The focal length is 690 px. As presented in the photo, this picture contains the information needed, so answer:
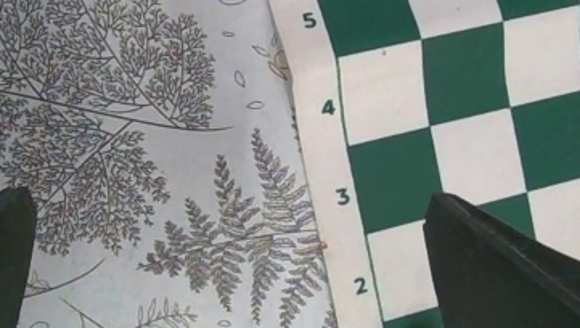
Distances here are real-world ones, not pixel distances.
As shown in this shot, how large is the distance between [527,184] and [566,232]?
2.8cm

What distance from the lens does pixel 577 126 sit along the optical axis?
30.6 cm

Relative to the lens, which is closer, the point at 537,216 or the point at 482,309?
the point at 482,309

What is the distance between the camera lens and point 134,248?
0.269 meters

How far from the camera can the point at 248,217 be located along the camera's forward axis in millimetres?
278

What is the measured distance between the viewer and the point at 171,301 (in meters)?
0.274

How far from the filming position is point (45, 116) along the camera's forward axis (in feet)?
0.850

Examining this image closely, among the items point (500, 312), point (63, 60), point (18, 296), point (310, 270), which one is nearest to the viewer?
point (500, 312)

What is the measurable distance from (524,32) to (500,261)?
208 millimetres

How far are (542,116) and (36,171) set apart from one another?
21.1 centimetres

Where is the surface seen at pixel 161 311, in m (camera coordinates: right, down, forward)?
(-0.051, 0.058, 0.273)

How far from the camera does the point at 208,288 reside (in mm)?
277

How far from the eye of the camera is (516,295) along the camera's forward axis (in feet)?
0.353

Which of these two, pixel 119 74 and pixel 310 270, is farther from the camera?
pixel 310 270

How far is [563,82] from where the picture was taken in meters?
0.304

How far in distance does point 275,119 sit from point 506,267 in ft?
0.577

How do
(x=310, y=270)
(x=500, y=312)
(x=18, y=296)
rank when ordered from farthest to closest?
(x=310, y=270) → (x=18, y=296) → (x=500, y=312)

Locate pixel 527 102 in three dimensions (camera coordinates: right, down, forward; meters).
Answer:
(0.101, -0.027, 0.301)

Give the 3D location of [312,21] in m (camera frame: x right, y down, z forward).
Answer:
(0.009, -0.057, 0.276)

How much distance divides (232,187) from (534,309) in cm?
18.4

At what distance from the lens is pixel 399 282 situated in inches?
11.51
